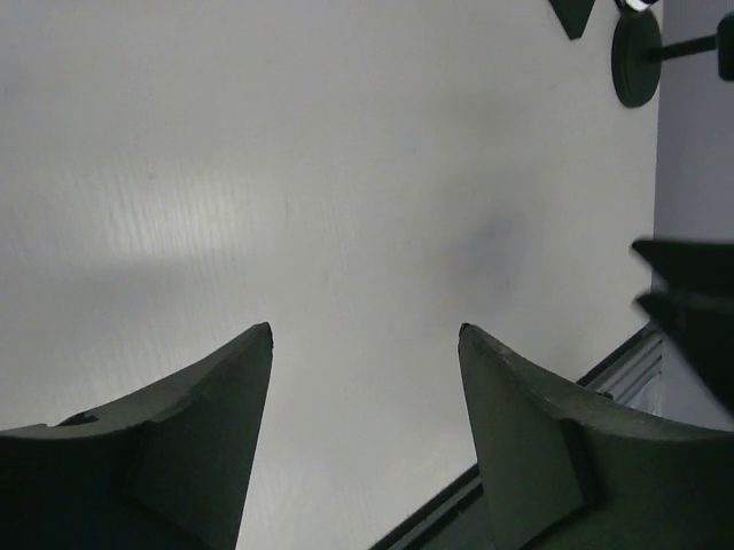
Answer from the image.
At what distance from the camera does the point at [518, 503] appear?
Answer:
8.9 cm
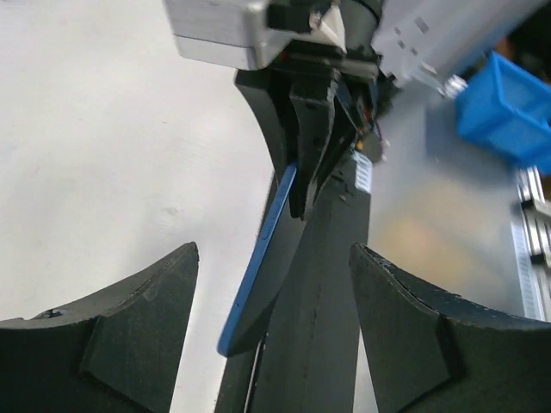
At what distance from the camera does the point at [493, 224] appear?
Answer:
65.8 cm
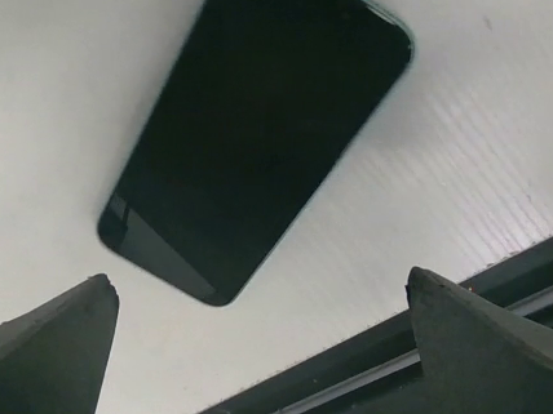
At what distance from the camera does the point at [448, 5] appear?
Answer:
16.7 cm
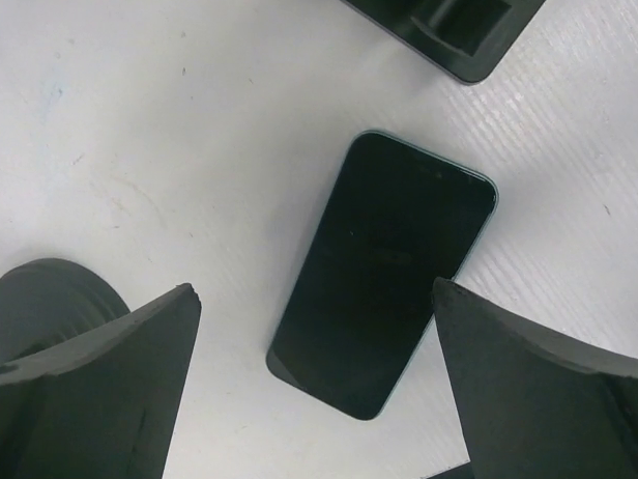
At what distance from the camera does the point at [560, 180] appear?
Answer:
17.4 cm
